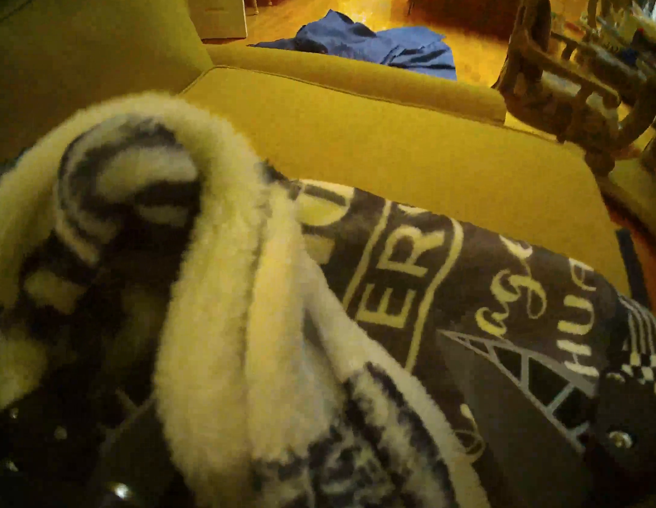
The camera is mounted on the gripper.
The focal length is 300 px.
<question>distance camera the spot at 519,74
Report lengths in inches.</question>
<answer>Around 38.7 in</answer>
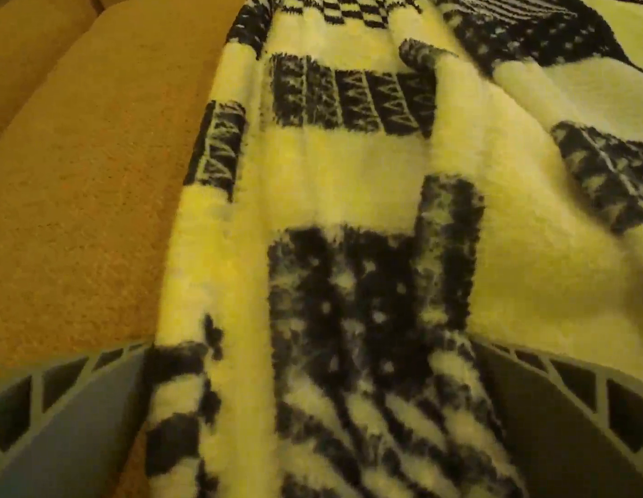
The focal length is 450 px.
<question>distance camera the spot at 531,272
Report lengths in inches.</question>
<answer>Around 4.2 in</answer>
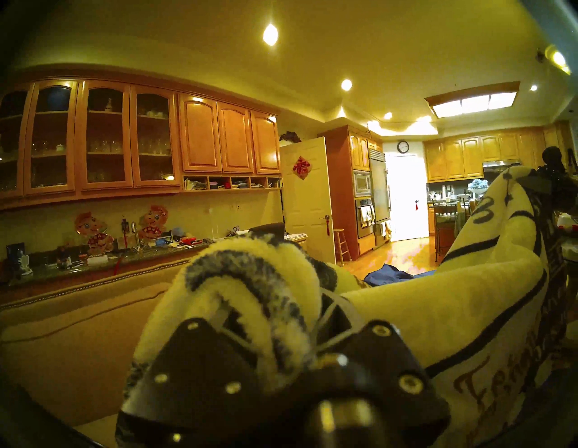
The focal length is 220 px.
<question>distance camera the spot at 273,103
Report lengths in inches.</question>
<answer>Around 106.0 in</answer>
